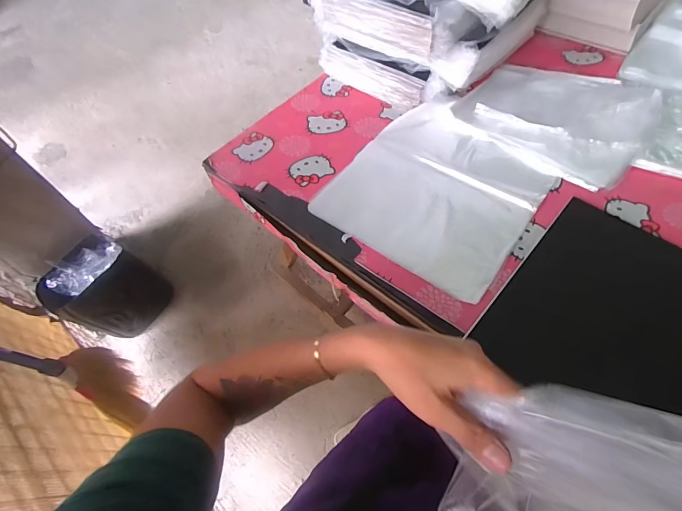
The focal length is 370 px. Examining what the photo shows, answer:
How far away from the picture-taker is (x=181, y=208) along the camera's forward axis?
185.2cm

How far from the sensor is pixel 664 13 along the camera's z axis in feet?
2.836

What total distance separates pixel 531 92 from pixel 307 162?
48.2 centimetres

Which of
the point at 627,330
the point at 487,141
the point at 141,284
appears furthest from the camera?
the point at 141,284

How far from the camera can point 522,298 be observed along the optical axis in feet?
1.763

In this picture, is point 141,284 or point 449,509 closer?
point 449,509

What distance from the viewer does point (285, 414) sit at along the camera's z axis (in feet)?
4.321

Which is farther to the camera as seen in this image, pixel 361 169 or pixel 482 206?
pixel 361 169

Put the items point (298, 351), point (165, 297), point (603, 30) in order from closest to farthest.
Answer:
point (298, 351) < point (603, 30) < point (165, 297)

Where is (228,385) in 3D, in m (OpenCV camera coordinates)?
(-0.113, 0.130, 0.367)

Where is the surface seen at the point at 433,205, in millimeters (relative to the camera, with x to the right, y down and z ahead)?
(160, -87, 637)

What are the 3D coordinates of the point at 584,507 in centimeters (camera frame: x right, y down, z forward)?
(15.4, 16.0, 23.2)

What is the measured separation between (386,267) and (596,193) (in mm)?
386

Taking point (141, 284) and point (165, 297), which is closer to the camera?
point (141, 284)

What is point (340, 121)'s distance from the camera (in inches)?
31.03

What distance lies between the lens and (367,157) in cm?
70.1

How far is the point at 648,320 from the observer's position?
49.7 cm

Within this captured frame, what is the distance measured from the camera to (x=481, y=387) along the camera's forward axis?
0.277m

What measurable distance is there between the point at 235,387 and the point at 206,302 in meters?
1.286

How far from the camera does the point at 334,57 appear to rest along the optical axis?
842 mm

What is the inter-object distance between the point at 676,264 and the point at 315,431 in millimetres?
1119

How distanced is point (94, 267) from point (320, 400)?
36.09 inches

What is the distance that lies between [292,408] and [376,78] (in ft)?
3.613
